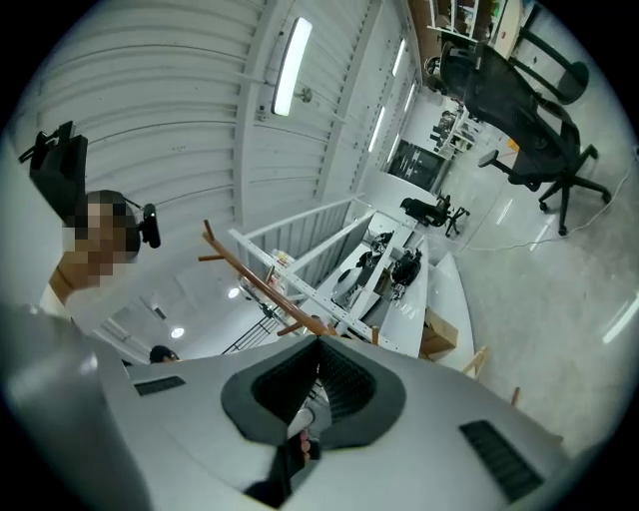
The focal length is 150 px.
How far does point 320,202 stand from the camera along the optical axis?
10.758 feet

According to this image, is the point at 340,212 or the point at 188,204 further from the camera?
the point at 340,212

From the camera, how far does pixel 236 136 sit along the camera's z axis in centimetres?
127.0

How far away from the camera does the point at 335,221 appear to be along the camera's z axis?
2.270 metres

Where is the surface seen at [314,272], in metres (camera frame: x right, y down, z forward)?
(-0.048, 0.125, 1.325)

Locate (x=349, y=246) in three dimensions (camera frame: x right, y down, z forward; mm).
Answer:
(405, -170, 1975)

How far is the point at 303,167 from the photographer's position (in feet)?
8.068

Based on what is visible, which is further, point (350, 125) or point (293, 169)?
point (350, 125)

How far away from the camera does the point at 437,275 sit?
5.837ft

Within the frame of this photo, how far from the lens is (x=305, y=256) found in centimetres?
97.7

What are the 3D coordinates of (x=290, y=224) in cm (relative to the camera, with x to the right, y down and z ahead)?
(-26.7, -31.7, 134.0)

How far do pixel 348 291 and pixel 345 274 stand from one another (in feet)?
0.551

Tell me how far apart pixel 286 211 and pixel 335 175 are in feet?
5.495

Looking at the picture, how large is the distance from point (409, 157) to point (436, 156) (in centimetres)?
114.1

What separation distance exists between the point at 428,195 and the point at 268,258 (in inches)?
239.67

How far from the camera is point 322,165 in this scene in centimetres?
282.7

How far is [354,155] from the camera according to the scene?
358.0 cm

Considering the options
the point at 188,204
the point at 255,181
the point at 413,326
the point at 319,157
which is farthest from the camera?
the point at 319,157

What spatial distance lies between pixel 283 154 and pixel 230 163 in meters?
0.851

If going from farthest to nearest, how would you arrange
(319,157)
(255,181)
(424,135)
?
(424,135) > (319,157) > (255,181)

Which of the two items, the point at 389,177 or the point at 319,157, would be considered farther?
the point at 389,177

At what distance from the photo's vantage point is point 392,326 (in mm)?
1113

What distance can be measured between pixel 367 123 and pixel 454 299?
4.499 m
